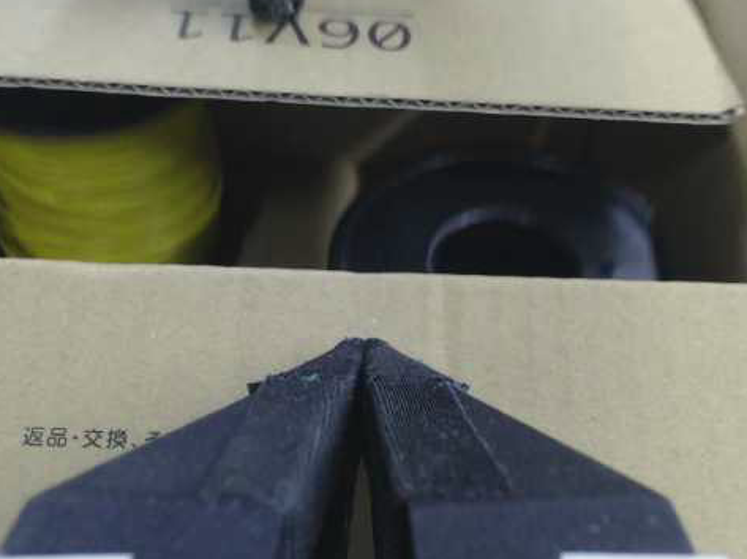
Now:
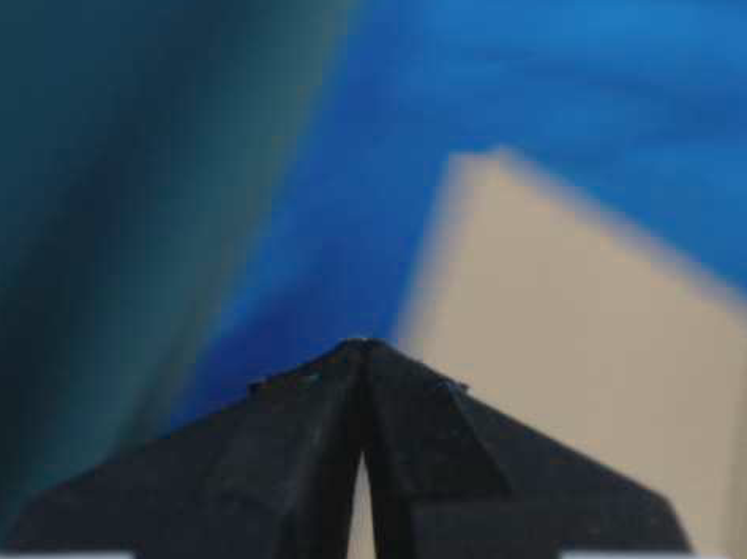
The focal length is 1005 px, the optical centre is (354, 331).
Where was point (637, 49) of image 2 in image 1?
out of view
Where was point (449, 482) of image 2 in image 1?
on the gripper
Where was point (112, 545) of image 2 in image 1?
on the gripper
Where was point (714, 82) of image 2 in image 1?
out of view
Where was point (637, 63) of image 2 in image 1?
out of view
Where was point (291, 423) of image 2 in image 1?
on the gripper
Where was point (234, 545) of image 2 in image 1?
on the gripper
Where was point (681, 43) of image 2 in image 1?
out of view
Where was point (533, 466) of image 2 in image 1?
on the gripper
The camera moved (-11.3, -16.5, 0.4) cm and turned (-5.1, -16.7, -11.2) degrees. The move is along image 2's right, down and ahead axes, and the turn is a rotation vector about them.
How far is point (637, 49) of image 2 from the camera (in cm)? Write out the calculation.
Same point in image 1: out of view, so can't triangulate
Depth by eye ≈ 52.9 cm
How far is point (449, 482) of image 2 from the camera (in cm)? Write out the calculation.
Same point in image 1: it moves with the camera, so can't triangulate
Depth by eye ≈ 9.0 cm
